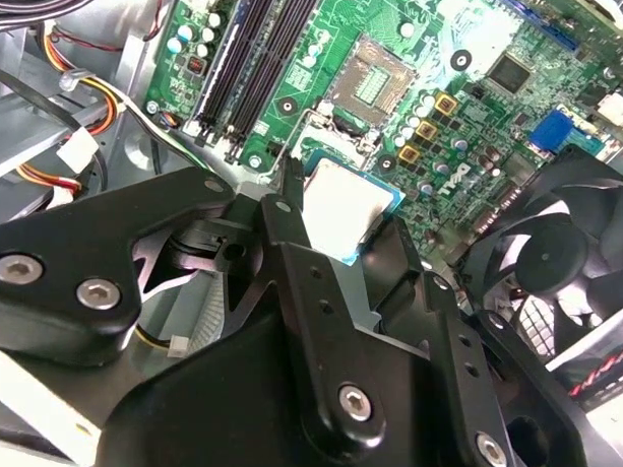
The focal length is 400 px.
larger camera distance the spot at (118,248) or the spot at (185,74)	The spot at (185,74).
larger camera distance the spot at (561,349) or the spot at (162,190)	The spot at (561,349).
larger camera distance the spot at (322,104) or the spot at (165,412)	The spot at (322,104).
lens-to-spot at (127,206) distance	9cm.
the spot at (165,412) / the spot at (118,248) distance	3cm.
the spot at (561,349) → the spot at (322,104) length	18cm.
